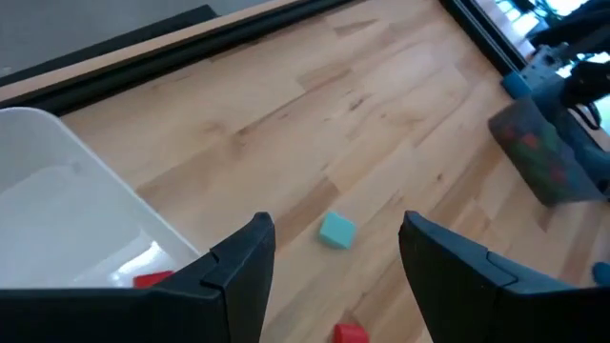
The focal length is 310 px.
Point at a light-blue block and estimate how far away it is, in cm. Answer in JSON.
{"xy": [337, 230], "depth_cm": 33.4}
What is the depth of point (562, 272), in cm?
47.5
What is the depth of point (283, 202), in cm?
34.0
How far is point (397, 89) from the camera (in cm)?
47.7
